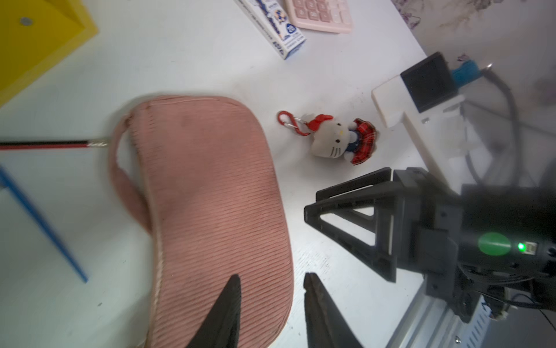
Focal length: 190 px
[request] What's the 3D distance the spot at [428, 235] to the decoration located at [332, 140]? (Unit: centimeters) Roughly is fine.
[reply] It comes to 17 centimeters.
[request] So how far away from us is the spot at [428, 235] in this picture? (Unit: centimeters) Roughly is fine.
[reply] Close to 12 centimeters.
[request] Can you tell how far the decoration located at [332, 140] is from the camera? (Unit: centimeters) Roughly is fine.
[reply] That's 26 centimeters.
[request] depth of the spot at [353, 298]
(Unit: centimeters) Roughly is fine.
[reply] The depth is 27 centimeters.
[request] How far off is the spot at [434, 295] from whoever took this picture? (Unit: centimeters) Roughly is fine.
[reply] About 12 centimeters.
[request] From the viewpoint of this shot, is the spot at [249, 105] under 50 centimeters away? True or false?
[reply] true
